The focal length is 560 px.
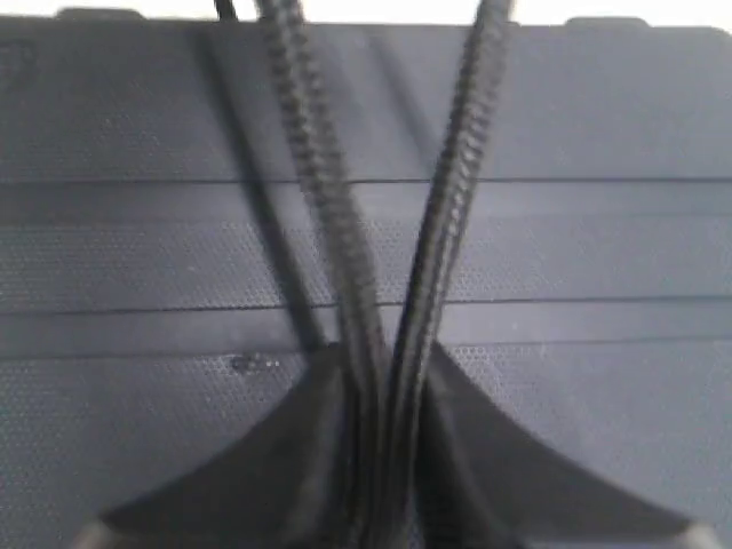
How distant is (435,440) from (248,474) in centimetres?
3.2

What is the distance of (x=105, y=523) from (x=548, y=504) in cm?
4.4

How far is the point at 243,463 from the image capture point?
0.069m

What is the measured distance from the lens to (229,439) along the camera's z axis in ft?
0.605

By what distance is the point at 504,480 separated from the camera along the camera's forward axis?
0.066 m

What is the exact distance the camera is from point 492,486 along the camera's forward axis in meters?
0.064

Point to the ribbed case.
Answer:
[573, 251]

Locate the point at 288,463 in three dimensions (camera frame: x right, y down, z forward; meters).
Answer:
(-0.009, 0.026, 0.069)

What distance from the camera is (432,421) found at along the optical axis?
0.292 feet

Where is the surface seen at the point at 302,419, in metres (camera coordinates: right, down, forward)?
(-0.009, 0.024, 0.083)

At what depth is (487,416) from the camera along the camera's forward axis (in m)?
0.084

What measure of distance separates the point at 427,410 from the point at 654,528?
0.141 feet

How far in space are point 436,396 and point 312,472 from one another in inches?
1.18

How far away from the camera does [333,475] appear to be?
78mm

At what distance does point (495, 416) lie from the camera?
0.085m
